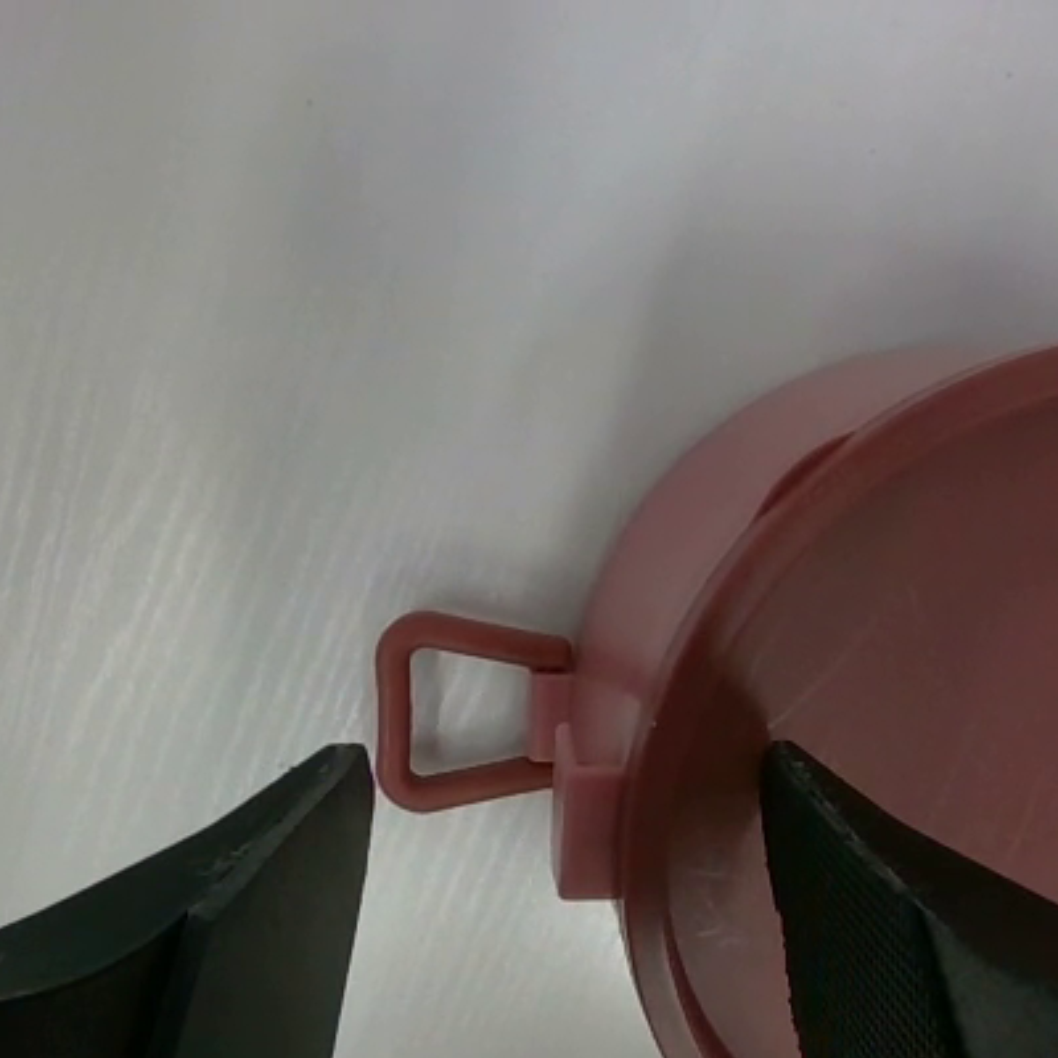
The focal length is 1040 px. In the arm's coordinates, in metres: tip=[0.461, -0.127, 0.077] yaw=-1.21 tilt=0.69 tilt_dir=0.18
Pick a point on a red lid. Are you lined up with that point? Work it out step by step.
Red lid: pixel (987, 609)
Where the gripper would land if lowered vertically: (557, 769)
Gap right in the image ~ 0.061 m
Gap up in the image ~ 0.023 m
Image right, in the arm's axes = (cos(yaw), sin(yaw)) = (cos(-1.21), sin(-1.21)) = (0.353, -0.936)
Image up, in the arm's axes = (-sin(yaw), cos(yaw)) = (0.936, 0.353)
Move = gap right * image right + gap up * image up = 0.061 * (0.353, -0.936) + 0.023 * (0.936, 0.353) = (0.043, -0.049) m
Target = tip + move = (0.461, -0.127) + (0.043, -0.049) = (0.504, -0.176) m
Length of the move = sqrt(0.043**2 + (-0.049)**2) = 0.065 m
Lined up (within 0.02 m)? 0.065 >= 0.02, so no
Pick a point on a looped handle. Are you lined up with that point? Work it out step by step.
Looped handle: pixel (546, 654)
Where the gripper would land if lowered vertically: (557, 769)
Gap right in the image ~ 0.004 m
Gap up in the image ~ 0.007 m
Image right, in the arm's axes = (cos(yaw), sin(yaw)) = (cos(-1.21), sin(-1.21)) = (0.353, -0.936)
Image up, in the arm's axes = (-sin(yaw), cos(yaw)) = (0.936, 0.353)
Move = gap right * image right + gap up * image up = 0.004 * (0.353, -0.936) + 0.007 * (0.936, 0.353) = (0.008, -0.001) m
Target = tip + move = (0.461, -0.127) + (0.008, -0.001) = (0.469, -0.128) m
Length of the move = sqrt(0.008**2 + (-0.001)**2) = 0.008 m
Lined up (within 0.02 m)? 0.008 < 0.02, so yes
